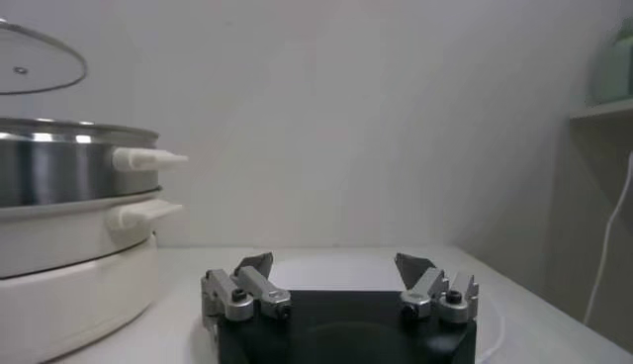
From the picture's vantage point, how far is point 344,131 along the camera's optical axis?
0.688 m

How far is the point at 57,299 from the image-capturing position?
28.9cm

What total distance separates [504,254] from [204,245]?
26.94 inches

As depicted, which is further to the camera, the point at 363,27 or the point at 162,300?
the point at 363,27

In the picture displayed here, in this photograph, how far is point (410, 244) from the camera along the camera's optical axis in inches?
28.71

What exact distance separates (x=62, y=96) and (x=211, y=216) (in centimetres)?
38.8

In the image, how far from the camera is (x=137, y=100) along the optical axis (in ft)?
2.180

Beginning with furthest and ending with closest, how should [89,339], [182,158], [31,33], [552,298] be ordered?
[552,298]
[31,33]
[182,158]
[89,339]

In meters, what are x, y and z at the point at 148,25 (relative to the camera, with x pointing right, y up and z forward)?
(-0.347, 0.320, 0.650)

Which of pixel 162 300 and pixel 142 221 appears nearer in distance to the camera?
pixel 142 221

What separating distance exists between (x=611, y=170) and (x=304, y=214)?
712mm

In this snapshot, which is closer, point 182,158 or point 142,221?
point 142,221

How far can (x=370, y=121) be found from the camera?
0.689 metres

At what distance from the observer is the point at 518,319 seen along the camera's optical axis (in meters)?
0.387

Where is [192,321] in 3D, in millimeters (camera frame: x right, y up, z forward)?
(-149, -161, 376)

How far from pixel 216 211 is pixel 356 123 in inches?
14.00

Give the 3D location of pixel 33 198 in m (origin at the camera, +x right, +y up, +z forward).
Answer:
(-0.242, -0.013, 0.270)

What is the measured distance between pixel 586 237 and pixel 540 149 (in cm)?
24.3

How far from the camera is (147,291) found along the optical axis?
38.6 cm

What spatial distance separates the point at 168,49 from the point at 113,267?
1.614ft

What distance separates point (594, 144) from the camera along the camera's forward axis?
28.66 inches

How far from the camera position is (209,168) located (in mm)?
687

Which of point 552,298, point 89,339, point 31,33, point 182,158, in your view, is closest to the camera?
point 89,339
